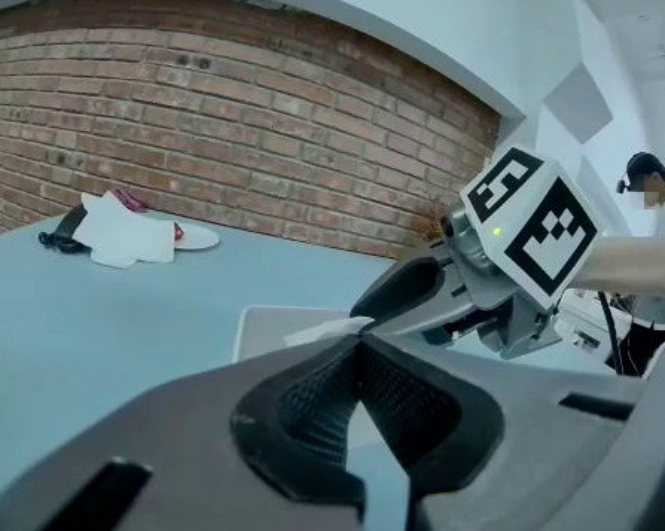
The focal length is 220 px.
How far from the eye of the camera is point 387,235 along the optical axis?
29.24 inches

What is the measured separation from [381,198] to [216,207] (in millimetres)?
506

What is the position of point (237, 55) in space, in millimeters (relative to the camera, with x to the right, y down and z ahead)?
(-286, -568, 442)

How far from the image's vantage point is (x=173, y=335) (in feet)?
0.729

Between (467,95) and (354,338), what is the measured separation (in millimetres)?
951

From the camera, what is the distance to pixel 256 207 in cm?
62.5

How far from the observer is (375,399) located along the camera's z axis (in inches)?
3.85

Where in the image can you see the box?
[275,327]

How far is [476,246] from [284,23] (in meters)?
0.777

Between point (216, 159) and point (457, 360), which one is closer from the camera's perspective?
point (457, 360)

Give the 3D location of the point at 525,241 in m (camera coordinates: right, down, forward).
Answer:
(0.100, -0.009, 0.093)

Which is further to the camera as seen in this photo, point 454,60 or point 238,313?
point 454,60

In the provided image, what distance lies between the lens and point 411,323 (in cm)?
15.2

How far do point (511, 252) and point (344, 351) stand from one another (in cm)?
9.7

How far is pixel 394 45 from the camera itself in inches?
17.77

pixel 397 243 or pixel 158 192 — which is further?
pixel 397 243

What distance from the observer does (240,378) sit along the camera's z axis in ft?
0.235

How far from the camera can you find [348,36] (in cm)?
46.4
